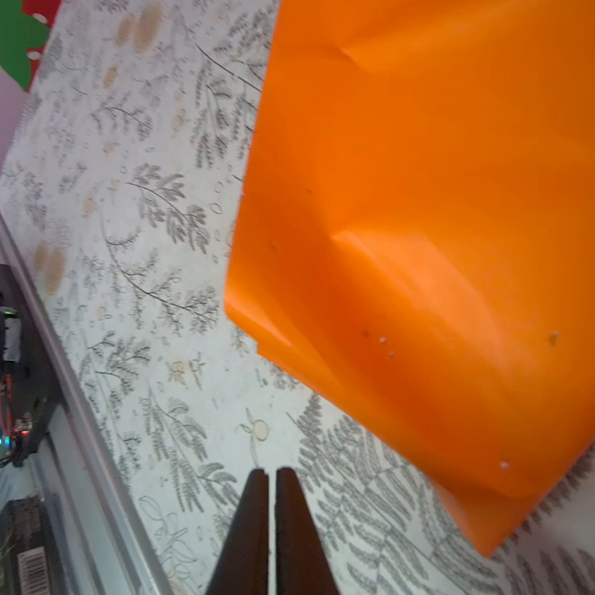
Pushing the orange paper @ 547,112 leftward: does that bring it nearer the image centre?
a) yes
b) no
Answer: a) yes
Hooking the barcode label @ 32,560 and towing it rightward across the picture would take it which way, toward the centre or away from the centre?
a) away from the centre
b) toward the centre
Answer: b) toward the centre
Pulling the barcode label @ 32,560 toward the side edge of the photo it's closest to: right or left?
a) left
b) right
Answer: a) left
